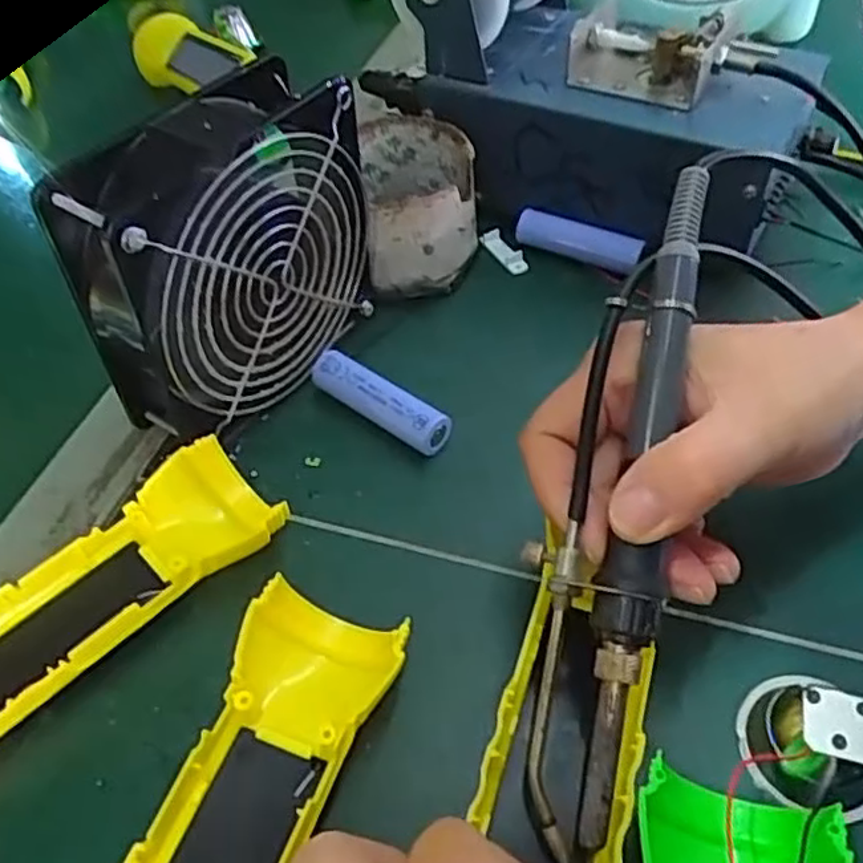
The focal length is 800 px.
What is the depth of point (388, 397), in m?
0.331
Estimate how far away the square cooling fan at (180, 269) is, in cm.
32.0
